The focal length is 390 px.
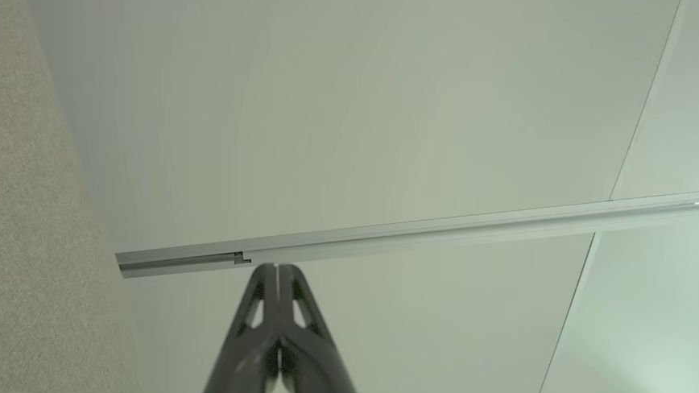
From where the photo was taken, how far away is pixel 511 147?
0.773 m

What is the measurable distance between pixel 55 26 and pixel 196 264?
441 mm

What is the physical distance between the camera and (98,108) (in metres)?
0.577

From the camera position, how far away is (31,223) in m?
0.236

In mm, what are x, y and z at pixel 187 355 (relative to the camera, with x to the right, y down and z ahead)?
(-354, 349, 795)

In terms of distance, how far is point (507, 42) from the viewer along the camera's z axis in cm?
69.7

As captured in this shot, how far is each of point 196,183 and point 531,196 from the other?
0.628 m

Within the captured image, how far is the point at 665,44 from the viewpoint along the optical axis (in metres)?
0.759

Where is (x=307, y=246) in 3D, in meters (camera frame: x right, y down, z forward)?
(-0.082, 0.097, 0.757)

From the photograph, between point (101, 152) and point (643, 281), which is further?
point (643, 281)

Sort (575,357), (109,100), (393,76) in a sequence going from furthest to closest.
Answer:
(575,357)
(393,76)
(109,100)

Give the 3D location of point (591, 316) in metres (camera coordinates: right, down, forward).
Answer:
(0.570, 0.288, 0.994)

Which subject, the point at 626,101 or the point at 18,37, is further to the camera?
the point at 626,101

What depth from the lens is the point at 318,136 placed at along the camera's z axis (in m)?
0.687

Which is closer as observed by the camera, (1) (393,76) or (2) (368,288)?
(1) (393,76)

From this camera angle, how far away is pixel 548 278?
92.3cm

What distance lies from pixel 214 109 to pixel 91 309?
1.318 ft

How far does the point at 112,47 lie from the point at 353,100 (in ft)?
1.225

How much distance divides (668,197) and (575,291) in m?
0.260

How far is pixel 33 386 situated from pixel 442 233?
0.718 meters

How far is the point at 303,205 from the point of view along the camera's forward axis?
2.405ft

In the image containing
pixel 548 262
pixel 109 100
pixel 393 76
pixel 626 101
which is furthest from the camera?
pixel 548 262

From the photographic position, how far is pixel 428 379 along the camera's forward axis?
97.1cm
